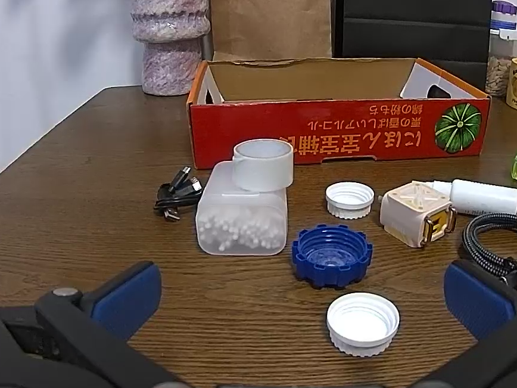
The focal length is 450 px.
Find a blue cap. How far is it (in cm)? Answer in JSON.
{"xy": [330, 255], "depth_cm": 30.0}
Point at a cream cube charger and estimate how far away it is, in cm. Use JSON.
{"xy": [416, 212], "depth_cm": 31.8}
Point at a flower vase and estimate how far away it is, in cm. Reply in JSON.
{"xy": [170, 24], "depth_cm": 65.9}
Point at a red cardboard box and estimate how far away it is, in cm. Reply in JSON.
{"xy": [342, 132], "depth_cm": 45.7}
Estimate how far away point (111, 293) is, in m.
0.10
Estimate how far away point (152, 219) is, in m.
0.36
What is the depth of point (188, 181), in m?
0.40
